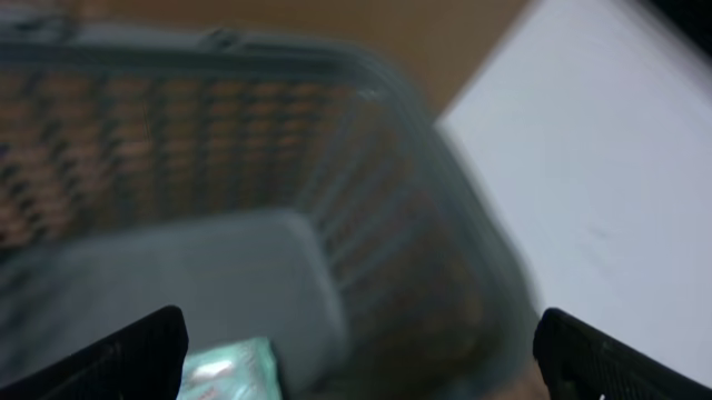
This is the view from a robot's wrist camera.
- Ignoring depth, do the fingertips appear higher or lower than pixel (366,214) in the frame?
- Lower.
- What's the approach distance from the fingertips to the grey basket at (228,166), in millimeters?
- 292 mm.
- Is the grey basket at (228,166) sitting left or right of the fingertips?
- Left.
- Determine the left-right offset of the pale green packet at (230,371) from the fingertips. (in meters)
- Left 0.121 m.
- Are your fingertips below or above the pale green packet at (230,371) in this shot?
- Above.
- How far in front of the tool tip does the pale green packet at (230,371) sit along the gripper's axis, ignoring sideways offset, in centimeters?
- 16.3 cm.
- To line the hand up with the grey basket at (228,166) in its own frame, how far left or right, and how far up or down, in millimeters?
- Left 139 mm, down 65 mm.
